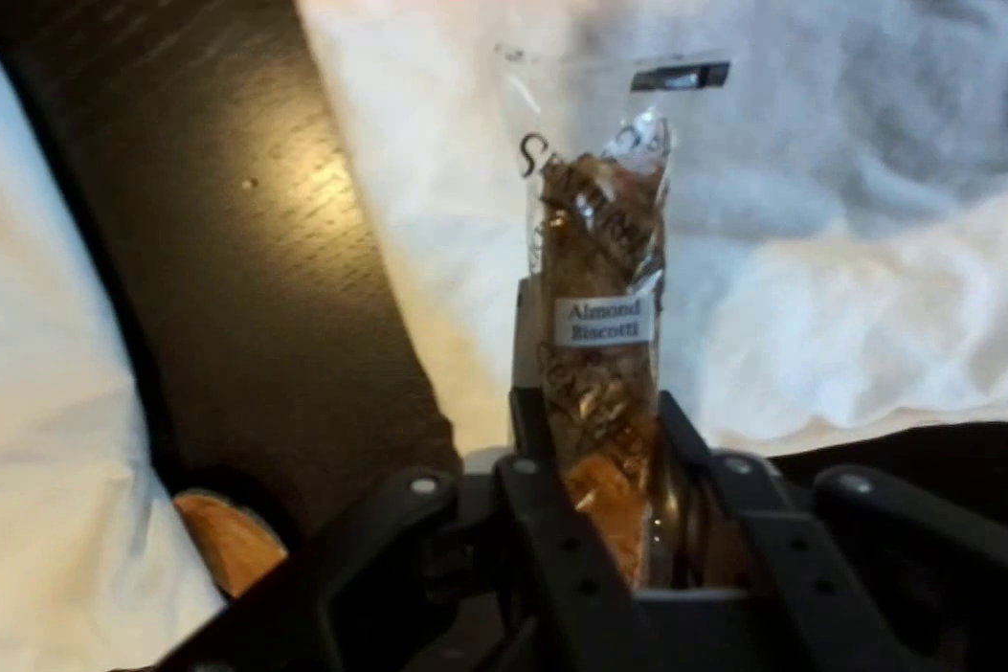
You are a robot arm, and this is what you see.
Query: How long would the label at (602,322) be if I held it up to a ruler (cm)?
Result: 2.1 cm.
